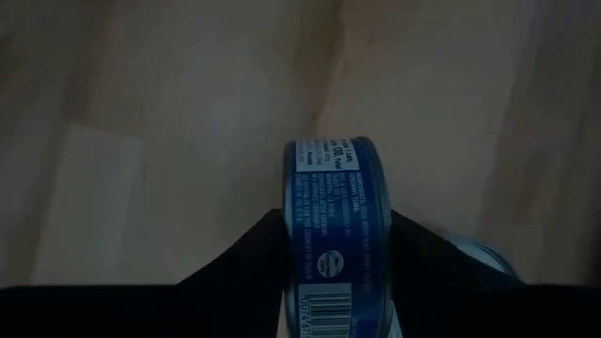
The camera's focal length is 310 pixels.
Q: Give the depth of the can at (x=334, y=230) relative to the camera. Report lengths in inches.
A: 3.5 inches.
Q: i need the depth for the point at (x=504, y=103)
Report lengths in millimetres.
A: 186 millimetres.
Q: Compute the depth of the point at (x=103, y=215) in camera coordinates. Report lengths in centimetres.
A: 17.3 centimetres.
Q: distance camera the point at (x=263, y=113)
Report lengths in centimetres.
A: 17.7 centimetres.
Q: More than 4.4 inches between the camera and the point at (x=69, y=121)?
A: Yes.
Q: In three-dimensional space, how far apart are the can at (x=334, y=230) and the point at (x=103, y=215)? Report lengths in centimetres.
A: 15.0 centimetres.
